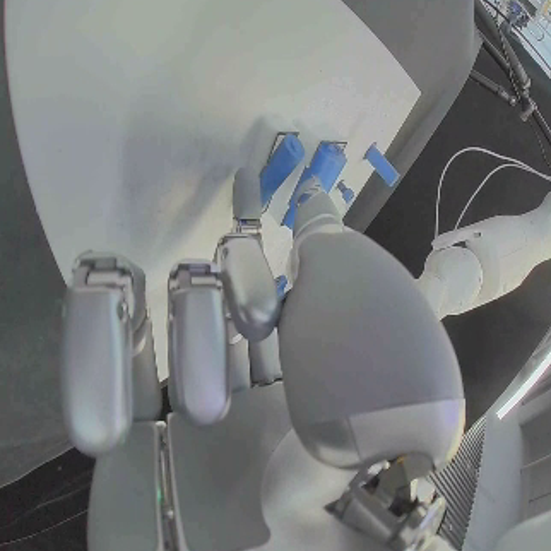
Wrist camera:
### Quick one: how much further out is pixel (479, 163) than pixel (129, 120)? Spell it out.
Forty centimetres

### How far apart, point to point, are pixel (129, 120) and pixel (272, 156)? Spell it out.
Eight centimetres

### Along the viewing direction, how far away is pixel (272, 156)? Spell it out.
Thirteen centimetres

### how far is pixel (479, 163) from pixel (269, 240) in real life
Spell it out.
Sixty-seven centimetres

### I need to know which of pixel (195, 238) and pixel (269, 240) is farther from the camera.
Pixel (269, 240)

### Determine whether pixel (349, 7) is positioned at a distance of less than 20 centimetres from the camera. Answer yes or no.
Yes

### How much is the distance from pixel (349, 7) to pixel (195, 238)? Spell it out.
Fifteen centimetres

### camera to pixel (264, 118) distance pls
Spell it out.
Twelve centimetres

